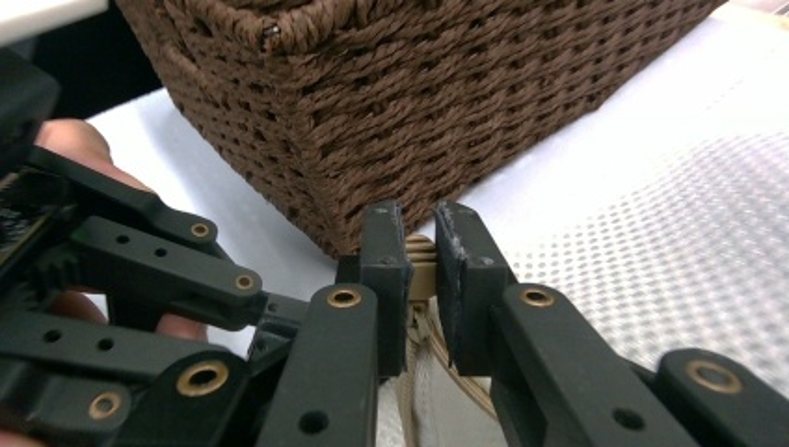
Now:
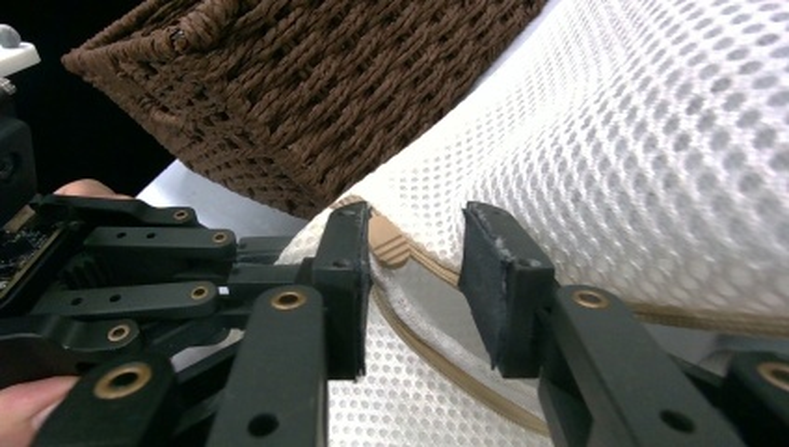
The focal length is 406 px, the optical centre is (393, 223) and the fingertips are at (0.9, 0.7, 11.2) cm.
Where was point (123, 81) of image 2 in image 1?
[159, 16]
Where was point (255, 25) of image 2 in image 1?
[355, 46]
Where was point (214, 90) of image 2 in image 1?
[285, 100]
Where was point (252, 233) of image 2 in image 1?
[238, 223]
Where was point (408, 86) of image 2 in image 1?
[462, 146]
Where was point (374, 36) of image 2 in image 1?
[456, 89]
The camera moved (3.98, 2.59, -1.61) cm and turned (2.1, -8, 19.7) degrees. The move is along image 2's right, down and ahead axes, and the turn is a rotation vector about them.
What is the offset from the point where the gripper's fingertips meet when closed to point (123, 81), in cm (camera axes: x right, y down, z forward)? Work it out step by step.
Match in image 1: (159, 16)
Lens distortion: small
Without the rotation = (159, 16) rotated by (-2.1, 8, -19.7) degrees = (184, 122)
Parallax in x = 184 - 123 = 61 px
Pixels from centre = 184 - 393 = -209 px
Depth = (focal length * move right - pixels from centre * move ahead) / parallax = (406 * 3.98 - (-209) * (-1.61)) / 61 = (1615.88 - 336.49) / 61 = 1279.39 / 61 = 21.0 cm
Right of the camera = (x - centre x) * depth / focal length = (123 - 393) * 21.0 / 406 = -14.0 cm
Down from the camera = (y - centre y) * depth / focal length = (81 - 223) * 21.0 / 406 = -7.3 cm
From the fingertips = (right, down, depth) - fingertips = (-14.0, -7.3, 21.0) - (0.9, 0.7, 11.2) = (-14.9, -8.0, 9.8) cm
If I closed now, would that point be between the fingertips? no
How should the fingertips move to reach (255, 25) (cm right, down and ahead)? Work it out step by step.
Match in image 1: (355, 46)
Lens distortion: small
Without the rotation = (355, 46) rotated by (-2.1, 8, -19.7) degrees = (357, 78)
Parallax in x = 357 - 255 = 102 px
Pixels from centre = 357 - 393 = -36 px
Depth = (focal length * move right - pixels from centre * move ahead) / parallax = (406 * 3.98 - (-36) * (-1.61)) / 102 = (1615.88 - 57.96) / 102 = 1557.92 / 102 = 15.3 cm
Right of the camera = (x - centre x) * depth / focal length = (255 - 393) * 15.3 / 406 = -5.2 cm
Down from the camera = (y - centre y) * depth / focal length = (25 - 223) * 15.3 / 406 = -7.5 cm
From the fingertips = (right, down, depth) - fingertips = (-5.2, -7.5, 15.3) - (0.9, 0.7, 11.2) = (-6.1, -8.2, 4.1) cm
If I closed now, would that point be between the fingertips? no
